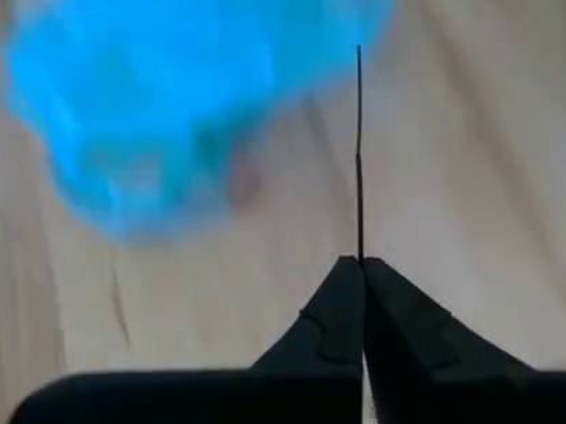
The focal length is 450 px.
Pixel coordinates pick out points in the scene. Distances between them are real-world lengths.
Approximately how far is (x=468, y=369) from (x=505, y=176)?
0.820 ft

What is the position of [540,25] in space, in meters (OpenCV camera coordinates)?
(0.181, -0.132, 0.293)

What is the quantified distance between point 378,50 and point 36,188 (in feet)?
0.88

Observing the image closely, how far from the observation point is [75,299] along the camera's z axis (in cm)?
31.3

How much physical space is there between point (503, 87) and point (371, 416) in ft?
0.74

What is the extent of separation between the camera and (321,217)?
0.29 meters

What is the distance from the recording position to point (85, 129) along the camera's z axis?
27.5 cm

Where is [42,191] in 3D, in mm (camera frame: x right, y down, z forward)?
(-172, -15, 341)

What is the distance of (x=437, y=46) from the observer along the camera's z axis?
1.004 feet

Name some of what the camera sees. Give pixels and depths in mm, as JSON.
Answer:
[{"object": "thin dark stick", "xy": [360, 239], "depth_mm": 282}]

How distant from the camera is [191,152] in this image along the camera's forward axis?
0.29 meters

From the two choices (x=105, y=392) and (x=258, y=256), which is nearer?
(x=105, y=392)

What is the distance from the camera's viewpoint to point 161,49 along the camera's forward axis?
0.864ft

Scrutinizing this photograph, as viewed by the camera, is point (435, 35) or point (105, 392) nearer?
point (105, 392)

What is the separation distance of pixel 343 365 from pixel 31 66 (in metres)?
0.29

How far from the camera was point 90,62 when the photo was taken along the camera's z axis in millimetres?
269

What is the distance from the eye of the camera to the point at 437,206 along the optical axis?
0.28 meters
